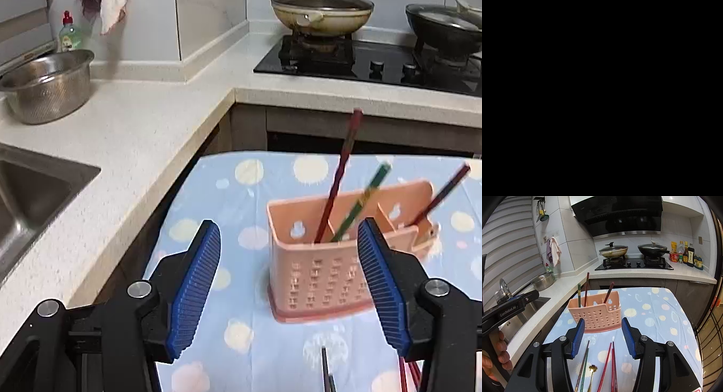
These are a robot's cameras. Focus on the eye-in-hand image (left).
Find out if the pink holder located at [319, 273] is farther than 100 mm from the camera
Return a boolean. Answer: True
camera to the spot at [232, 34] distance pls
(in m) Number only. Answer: 1.04
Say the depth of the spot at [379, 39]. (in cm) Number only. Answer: 105
